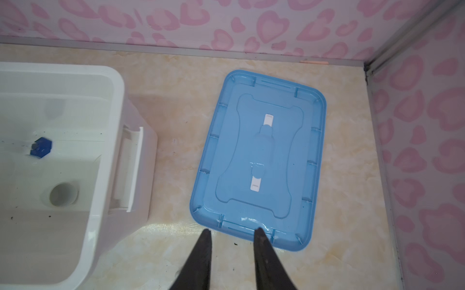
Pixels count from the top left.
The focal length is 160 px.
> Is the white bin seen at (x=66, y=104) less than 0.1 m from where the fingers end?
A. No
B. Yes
A. No
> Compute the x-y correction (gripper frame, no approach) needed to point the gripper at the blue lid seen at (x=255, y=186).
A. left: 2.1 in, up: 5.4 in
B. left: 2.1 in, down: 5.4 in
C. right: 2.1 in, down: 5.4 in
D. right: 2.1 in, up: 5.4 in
C. right: 2.1 in, down: 5.4 in
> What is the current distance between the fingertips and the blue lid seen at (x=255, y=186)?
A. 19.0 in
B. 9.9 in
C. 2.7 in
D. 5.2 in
B. 9.9 in
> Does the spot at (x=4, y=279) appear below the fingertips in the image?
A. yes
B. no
A. yes
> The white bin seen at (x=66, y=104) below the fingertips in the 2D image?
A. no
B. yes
A. no
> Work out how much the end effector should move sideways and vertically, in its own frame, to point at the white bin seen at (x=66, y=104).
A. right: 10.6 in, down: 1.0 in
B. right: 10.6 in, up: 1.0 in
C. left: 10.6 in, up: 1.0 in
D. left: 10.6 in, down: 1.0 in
C. left: 10.6 in, up: 1.0 in
